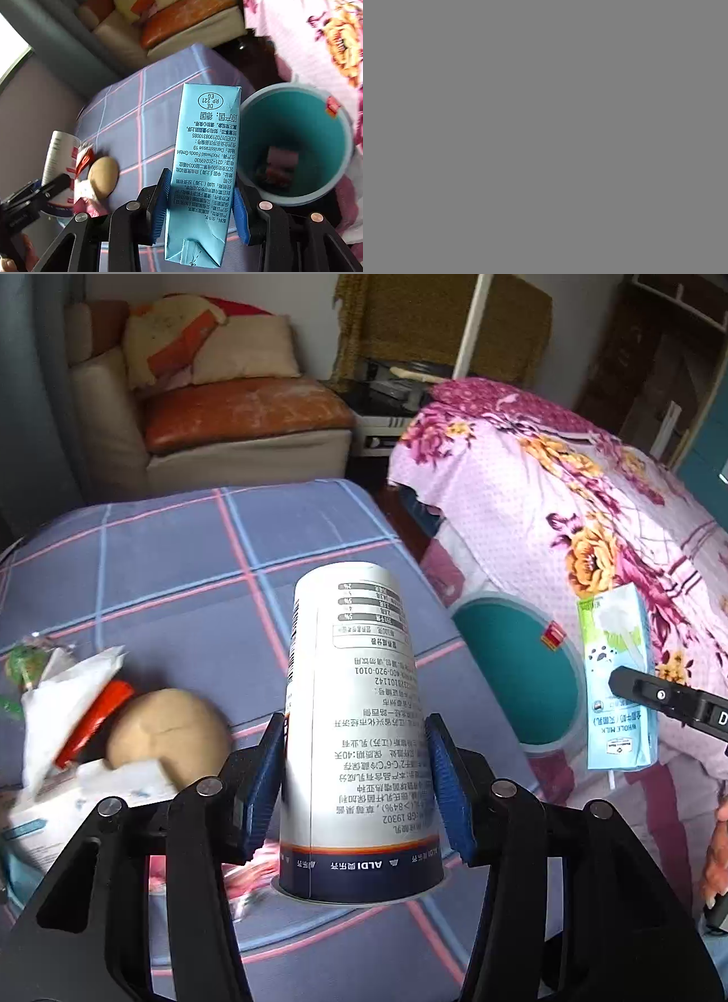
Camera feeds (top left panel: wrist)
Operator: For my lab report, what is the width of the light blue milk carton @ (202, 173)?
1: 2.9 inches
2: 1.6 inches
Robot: 2
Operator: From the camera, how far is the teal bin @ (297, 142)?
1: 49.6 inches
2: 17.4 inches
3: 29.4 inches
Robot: 2
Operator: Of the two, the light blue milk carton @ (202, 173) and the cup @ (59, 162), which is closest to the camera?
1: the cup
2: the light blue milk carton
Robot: 2
